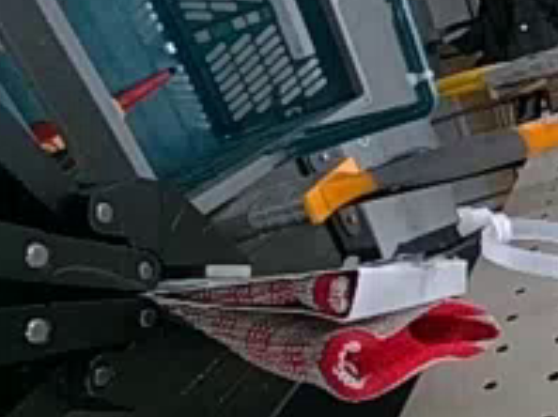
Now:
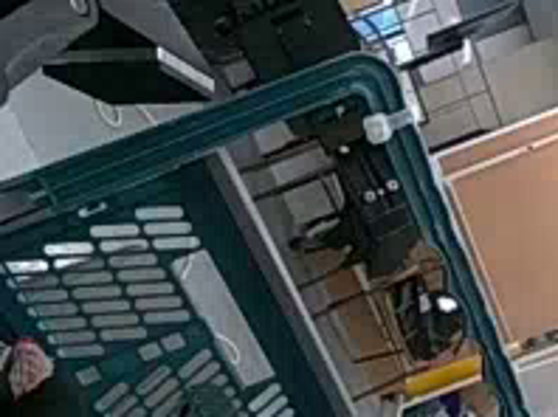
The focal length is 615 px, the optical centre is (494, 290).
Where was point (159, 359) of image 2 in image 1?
[248, 25]
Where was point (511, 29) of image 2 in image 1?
out of view
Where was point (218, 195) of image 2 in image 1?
out of view
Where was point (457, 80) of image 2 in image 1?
out of view
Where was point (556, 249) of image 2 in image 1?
out of view
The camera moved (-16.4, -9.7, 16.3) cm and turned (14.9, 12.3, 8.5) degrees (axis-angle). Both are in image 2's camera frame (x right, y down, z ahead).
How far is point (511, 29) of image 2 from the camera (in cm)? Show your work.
In image 1: out of view, so can't triangulate
Depth by eye ~ 601.4 cm
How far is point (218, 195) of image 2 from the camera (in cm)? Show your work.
In image 1: out of view, so can't triangulate
Depth by eye ~ 33.1 cm
